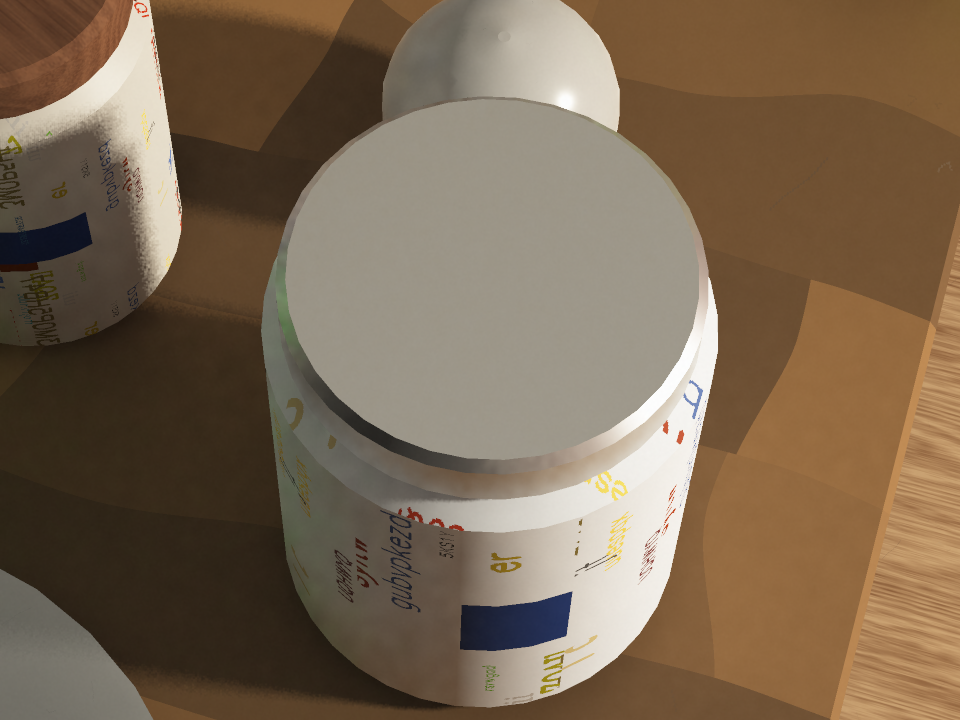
[request] Which of the two, point (511, 64) or the jar @ (486, 396), is further from the camera?
[reply] point (511, 64)
[request] How far does the camera sit from point (67, 140)?
[reply] approx. 21.3 in
[request] Please tell me the depth of point (457, 330) as seen from the camera.
[reply] approx. 19.1 in
